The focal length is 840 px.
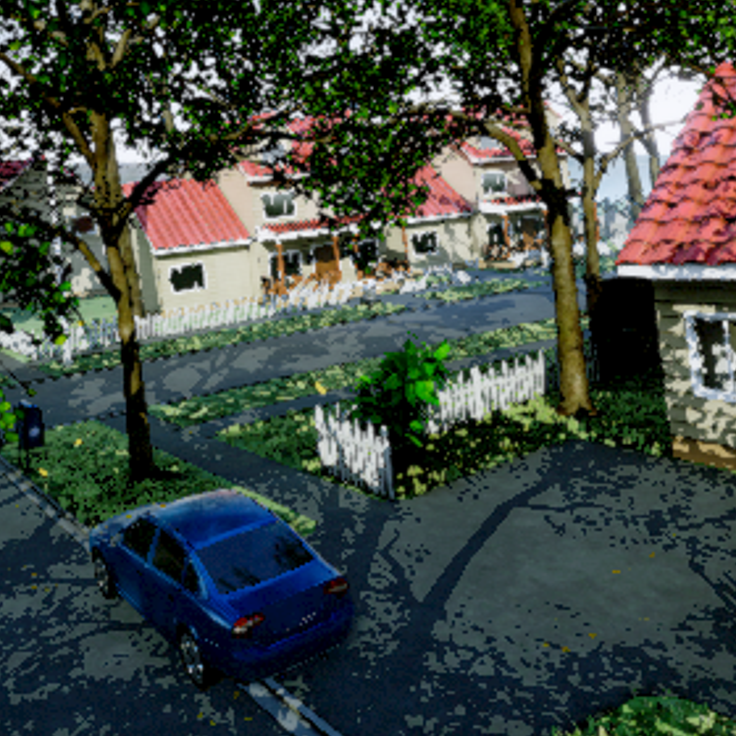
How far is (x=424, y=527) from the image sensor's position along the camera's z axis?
1363 cm

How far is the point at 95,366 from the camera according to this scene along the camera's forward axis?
2925 cm

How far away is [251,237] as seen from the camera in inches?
1611

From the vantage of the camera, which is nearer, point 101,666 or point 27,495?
point 101,666

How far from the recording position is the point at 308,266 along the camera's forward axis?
140 feet

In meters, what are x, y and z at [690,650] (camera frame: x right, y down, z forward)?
(3.14, 2.71, 10.19)

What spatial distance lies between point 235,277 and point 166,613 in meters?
32.1

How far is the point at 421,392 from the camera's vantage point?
14.8 meters

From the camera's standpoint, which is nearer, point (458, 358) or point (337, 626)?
point (337, 626)

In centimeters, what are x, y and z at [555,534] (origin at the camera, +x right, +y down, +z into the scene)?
(244, 212, 1306)

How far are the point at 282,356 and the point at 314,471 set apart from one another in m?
12.9

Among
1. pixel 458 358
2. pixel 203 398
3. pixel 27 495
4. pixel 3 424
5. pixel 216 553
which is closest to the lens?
pixel 3 424

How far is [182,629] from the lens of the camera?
389 inches

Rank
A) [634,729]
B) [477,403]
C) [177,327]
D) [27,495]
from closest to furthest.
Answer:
[634,729], [27,495], [477,403], [177,327]

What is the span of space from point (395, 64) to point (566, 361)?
7754mm

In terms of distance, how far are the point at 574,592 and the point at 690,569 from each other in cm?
151

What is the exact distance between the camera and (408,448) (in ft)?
56.4

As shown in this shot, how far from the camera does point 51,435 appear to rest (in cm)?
2035

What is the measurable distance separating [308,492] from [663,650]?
6551mm

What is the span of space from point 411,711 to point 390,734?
1.28 ft

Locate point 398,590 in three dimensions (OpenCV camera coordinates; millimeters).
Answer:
(244, 2657, 11721)

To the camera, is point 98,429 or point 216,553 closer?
point 216,553

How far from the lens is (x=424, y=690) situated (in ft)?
31.8
